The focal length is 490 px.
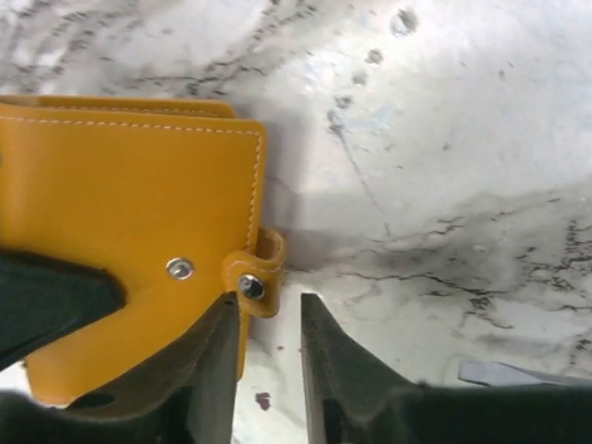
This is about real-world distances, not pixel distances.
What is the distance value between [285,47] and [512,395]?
0.477 feet

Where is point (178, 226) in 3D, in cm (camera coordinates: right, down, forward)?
(-3.8, 0.1, 15.8)

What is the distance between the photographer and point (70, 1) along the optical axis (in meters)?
0.197

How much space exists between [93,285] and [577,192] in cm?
14.5

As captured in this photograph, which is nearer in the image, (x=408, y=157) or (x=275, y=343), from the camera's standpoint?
(x=408, y=157)

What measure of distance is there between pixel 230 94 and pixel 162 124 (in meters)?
0.038

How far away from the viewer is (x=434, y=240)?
15.4 centimetres

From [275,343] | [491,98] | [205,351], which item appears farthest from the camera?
[275,343]

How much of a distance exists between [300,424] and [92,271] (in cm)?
10.7

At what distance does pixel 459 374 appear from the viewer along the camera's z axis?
163 millimetres

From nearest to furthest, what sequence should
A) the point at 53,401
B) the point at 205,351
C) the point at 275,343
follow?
the point at 205,351 < the point at 53,401 < the point at 275,343

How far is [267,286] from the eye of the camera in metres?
0.155

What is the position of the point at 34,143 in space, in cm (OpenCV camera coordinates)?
(-7.4, -2.2, 13.7)

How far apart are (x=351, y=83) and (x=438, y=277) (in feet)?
0.219

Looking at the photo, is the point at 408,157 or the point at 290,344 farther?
the point at 290,344

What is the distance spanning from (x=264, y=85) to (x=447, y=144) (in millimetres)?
64

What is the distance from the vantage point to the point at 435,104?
5.64 inches

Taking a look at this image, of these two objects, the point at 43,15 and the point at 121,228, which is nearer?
the point at 121,228

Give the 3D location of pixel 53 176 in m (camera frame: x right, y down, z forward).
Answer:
(-0.071, -0.013, 0.143)

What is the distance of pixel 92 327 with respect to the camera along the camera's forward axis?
165mm

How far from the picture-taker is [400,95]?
0.147 metres

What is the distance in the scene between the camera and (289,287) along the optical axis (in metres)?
0.186

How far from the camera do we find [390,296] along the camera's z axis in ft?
0.548
